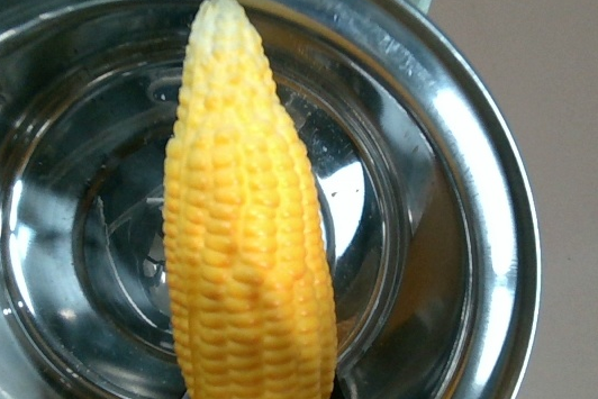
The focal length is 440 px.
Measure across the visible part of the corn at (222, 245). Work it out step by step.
Real size ≈ 4.4 cm
Edge pixels: (164, 251), (322, 236)
Size in the image = √((322 - 164)² + (251 - 236)²) = 159 px
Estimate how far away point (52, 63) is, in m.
0.153
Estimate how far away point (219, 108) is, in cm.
11.0
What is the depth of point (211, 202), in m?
0.110
